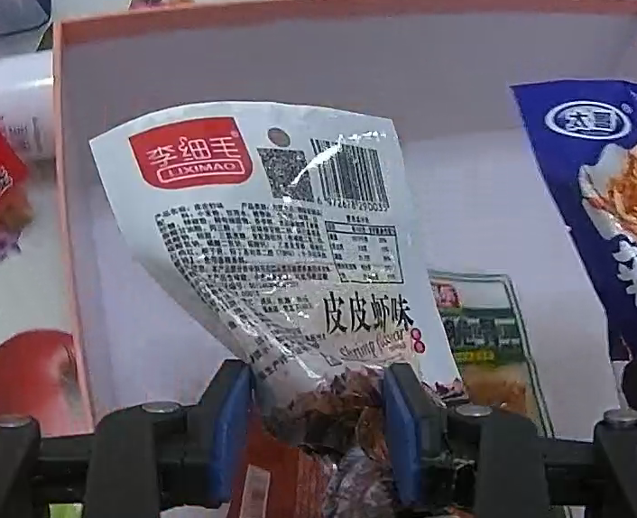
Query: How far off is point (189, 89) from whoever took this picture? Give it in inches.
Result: Approximately 12.3 in.
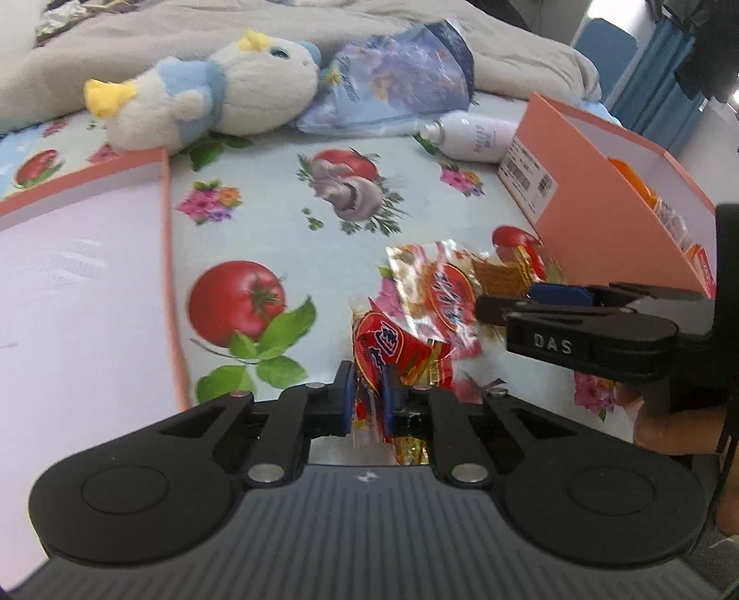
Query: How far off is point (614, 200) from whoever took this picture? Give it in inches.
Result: Approximately 8.8 in.
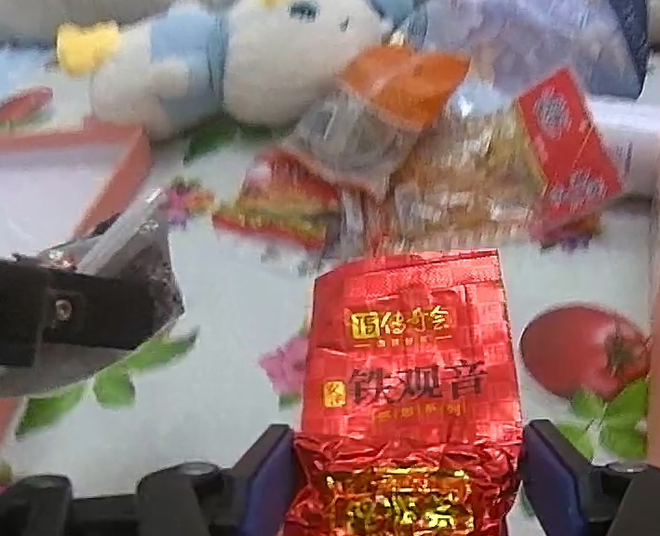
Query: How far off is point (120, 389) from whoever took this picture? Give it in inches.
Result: Approximately 13.8 in.
